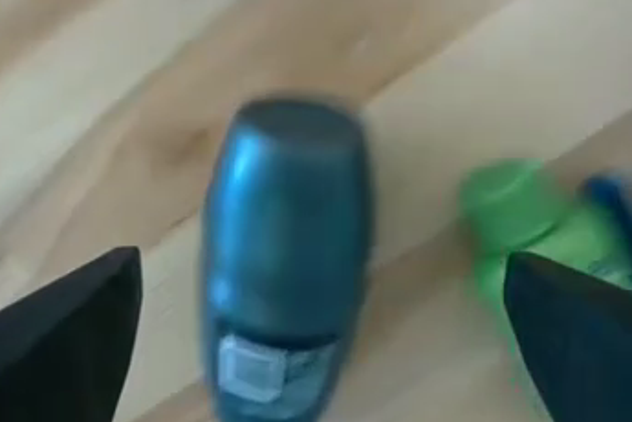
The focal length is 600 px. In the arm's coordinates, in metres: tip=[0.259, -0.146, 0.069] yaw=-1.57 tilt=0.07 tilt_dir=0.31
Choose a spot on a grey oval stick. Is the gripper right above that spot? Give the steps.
Grey oval stick: at (281, 272)
Where the gripper would land: (317, 219)
Offset right in the picture ≈ -0.009 m
Offset up in the picture ≈ -0.013 m
Picture right, in the arm's axes = (cos(yaw), sin(yaw)) = (cos(-1.57), sin(-1.57)) = (0.001, -1.000)
Picture up, in the arm's axes = (-sin(yaw), cos(yaw)) = (1.000, 0.001)
Move = offset right × picture right + offset up × picture up = -0.009 × (0.001, -1.000) + (-0.013) × (1.000, 0.001) = (-0.013, 0.009) m
Target = tip + move = (0.259, -0.146) + (-0.013, 0.009) = (0.246, -0.137) m
Distance to move = √((-0.013)² + 0.009²) = 0.016 m
Lined up (within 0.02 m)? 0.016 < 0.02, so yes
